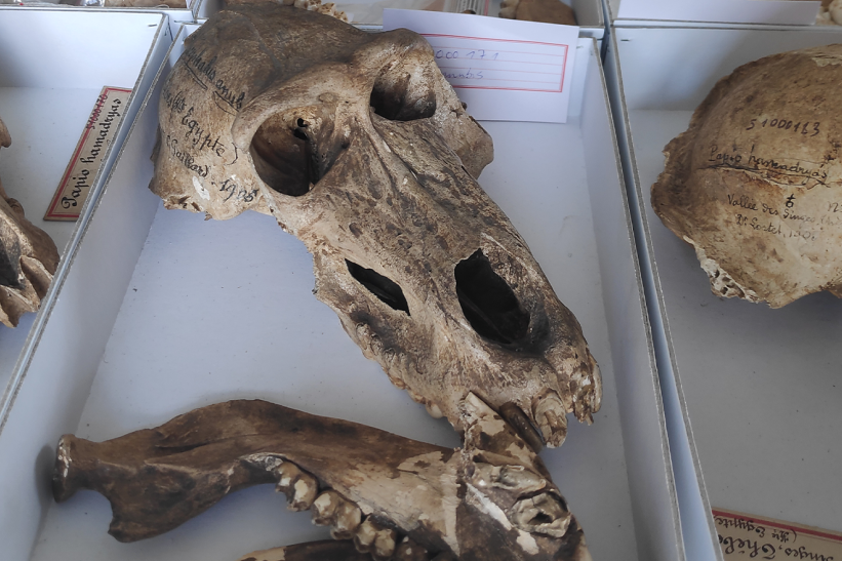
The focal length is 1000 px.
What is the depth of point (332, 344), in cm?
33.4
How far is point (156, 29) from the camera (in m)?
0.392
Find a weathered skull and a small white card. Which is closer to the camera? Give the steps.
Weathered skull: pixel (376, 204), depth: about 30.2 cm
Small white card: pixel (502, 63), depth: about 38.9 cm
Comparison: 30.2 < 38.9
Closer: weathered skull
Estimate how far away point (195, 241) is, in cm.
36.8
